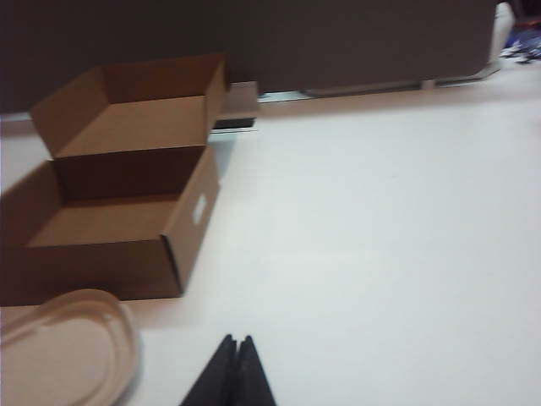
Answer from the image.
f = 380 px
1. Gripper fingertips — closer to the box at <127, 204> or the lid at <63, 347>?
The lid
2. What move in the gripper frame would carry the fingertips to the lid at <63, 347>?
152 mm left, 163 mm down and 124 mm forward
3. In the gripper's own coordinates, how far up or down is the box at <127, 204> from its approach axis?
169 mm down
